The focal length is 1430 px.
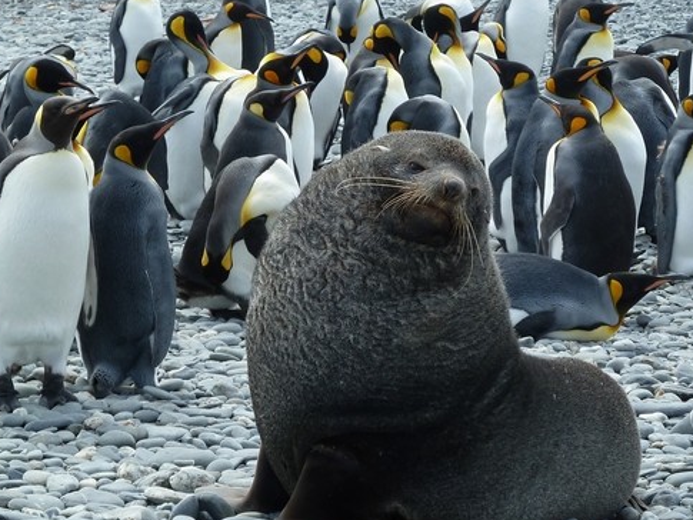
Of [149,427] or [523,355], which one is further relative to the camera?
[149,427]

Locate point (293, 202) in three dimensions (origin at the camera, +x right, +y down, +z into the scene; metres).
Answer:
(-0.16, -0.17, 4.23)

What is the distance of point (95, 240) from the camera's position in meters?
5.46

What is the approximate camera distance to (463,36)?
11.5 m

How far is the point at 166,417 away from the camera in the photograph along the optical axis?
5196 millimetres

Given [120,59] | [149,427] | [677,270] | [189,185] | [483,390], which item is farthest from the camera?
[120,59]

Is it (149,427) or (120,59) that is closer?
(149,427)

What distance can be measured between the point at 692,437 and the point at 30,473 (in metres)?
2.26

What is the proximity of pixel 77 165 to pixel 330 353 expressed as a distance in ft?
5.34

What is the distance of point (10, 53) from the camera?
13.7 m

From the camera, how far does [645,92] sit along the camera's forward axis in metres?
8.75

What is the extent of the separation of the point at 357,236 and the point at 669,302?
3426 mm

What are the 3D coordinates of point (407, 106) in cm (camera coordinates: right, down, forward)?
(34, -85, 787)

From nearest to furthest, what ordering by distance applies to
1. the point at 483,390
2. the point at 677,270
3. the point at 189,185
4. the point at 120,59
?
the point at 483,390 < the point at 677,270 < the point at 189,185 < the point at 120,59

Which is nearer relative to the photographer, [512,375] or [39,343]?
[512,375]

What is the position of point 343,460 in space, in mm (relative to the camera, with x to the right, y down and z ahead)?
(-8, 556, 3970)

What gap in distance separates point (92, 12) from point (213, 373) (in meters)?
11.6

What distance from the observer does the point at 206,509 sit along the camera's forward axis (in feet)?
13.8

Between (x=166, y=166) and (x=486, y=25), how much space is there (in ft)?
15.1

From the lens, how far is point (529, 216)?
760cm

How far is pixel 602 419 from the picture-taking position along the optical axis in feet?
13.9

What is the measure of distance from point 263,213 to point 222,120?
1.93 meters

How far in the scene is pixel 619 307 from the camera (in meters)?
6.33
